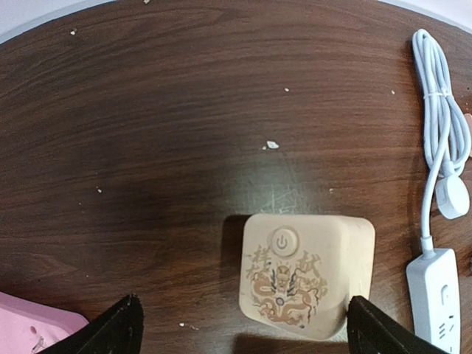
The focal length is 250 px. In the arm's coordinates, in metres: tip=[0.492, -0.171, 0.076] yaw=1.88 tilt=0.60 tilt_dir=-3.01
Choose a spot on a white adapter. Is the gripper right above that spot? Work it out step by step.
White adapter: at (433, 283)
Where the gripper would land: (239, 295)
Offset right in the image: about 0.159 m
Offset up in the image: about -0.017 m (measured parallel to the ground, though from here the point appears above the landing spot)
Image right, in the arm's axes = (cos(yaw), sin(yaw)) = (cos(1.88), sin(1.88)) = (-0.304, 0.953)
Image up, in the arm's axes = (-sin(yaw), cos(yaw)) = (-0.953, -0.304)
Move = offset right * image right + offset up * image up = 0.159 * (-0.304, 0.953) + (-0.017) * (-0.953, -0.304) = (-0.032, 0.157) m
Goal = tip + move = (0.492, -0.171) + (-0.032, 0.157) = (0.460, -0.014) m
Length of the move = sqrt((-0.032)^2 + 0.157^2) = 0.160 m
Lined up (within 0.02 m)? 0.160 >= 0.02, so no
